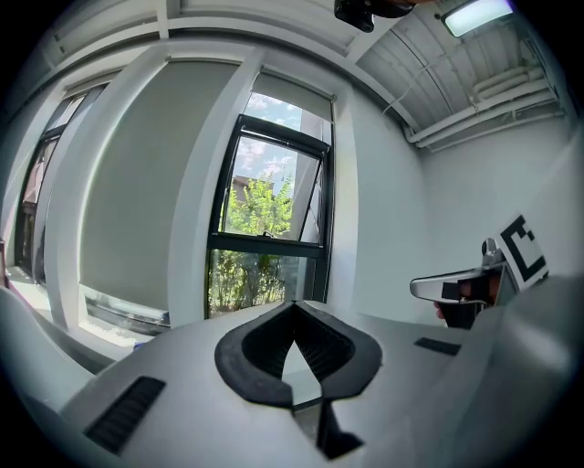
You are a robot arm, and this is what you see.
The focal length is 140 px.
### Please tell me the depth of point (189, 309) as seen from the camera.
Estimated at 15.8 in.

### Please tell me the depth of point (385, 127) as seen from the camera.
Estimated at 40.8 in.

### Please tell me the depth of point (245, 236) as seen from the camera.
Estimated at 30.1 in.

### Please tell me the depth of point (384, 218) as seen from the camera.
Estimated at 33.3 in.

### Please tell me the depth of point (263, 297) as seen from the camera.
Estimated at 35.7 in.

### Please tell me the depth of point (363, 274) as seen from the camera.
Estimated at 28.8 in.

